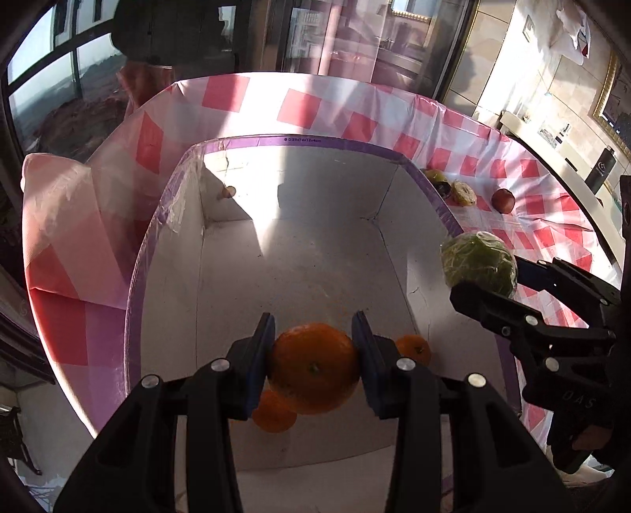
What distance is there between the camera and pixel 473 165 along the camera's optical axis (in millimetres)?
480

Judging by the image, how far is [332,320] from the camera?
0.253 meters

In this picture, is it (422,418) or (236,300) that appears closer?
(422,418)

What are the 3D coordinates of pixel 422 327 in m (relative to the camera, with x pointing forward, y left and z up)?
(0.250, -0.123, -0.076)

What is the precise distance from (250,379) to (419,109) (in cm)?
46.9

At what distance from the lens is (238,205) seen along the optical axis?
0.953 ft

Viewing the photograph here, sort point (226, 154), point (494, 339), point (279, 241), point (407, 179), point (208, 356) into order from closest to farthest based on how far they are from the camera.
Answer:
point (494, 339) < point (208, 356) < point (226, 154) < point (407, 179) < point (279, 241)

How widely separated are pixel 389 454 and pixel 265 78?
18.52 inches

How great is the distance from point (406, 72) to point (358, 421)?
2.704 ft

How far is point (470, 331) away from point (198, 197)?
0.311m

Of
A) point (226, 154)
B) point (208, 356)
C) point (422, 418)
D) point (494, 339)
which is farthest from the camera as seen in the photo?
point (226, 154)

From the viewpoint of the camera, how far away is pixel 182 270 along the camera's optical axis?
0.659ft

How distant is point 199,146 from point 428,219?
248 mm

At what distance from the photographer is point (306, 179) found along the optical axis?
28.2 centimetres

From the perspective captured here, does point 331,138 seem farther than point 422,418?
Yes

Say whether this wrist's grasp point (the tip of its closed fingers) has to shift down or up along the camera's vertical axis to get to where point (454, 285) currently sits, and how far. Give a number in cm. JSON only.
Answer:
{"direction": "up", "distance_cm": 2.1}

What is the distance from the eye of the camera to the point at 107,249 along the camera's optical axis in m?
0.112

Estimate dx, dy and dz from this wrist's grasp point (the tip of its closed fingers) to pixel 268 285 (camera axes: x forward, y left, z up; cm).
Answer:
(13.4, 5.1, 0.7)

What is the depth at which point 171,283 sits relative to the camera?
174 mm

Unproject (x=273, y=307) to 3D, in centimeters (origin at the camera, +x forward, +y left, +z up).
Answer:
(25.1, 4.3, -5.0)

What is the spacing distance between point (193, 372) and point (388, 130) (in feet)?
1.498

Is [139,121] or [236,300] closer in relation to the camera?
[139,121]

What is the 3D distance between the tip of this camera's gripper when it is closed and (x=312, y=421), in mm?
129

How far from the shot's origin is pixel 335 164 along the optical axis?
0.887 feet

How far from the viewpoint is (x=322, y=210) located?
32.3cm

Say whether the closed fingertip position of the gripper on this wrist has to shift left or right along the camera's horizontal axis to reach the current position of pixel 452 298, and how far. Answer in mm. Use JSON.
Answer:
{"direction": "right", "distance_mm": 76}

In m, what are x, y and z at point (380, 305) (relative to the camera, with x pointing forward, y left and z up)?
(0.272, -0.076, -0.052)
